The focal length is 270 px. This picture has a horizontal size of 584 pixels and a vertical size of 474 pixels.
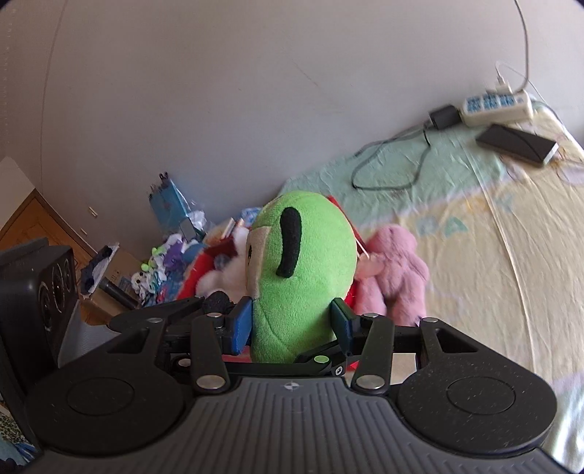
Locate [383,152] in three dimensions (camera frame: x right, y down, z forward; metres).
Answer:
(0.215, -0.204, 0.608)

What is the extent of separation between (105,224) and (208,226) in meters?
1.093

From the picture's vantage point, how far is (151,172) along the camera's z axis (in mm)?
1028

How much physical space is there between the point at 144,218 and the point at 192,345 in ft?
4.793

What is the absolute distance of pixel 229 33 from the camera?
54.0 cm

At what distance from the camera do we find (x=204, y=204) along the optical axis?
1.066 m

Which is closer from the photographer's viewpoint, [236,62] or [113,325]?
[113,325]

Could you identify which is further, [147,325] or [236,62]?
[236,62]

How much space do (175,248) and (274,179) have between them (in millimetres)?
469

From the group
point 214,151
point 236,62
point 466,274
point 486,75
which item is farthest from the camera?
point 214,151

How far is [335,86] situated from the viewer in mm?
589

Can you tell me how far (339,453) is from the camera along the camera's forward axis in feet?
0.118

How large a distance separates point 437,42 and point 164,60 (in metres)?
0.749

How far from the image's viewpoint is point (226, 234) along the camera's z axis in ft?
2.689

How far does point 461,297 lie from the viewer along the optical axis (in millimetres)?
271

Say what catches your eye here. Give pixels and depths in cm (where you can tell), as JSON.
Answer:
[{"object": "black speaker", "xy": [40, 299]}, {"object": "power strip", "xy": [496, 106], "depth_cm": 38.5}, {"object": "pink plush", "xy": [394, 274], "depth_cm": 30.9}, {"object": "dark phone", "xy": [518, 144], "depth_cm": 32.6}, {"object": "green plush toy", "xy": [303, 270], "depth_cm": 13.1}]

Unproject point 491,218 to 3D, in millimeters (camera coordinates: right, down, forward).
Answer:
(275, -25, 306)

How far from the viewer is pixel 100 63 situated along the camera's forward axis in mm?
656
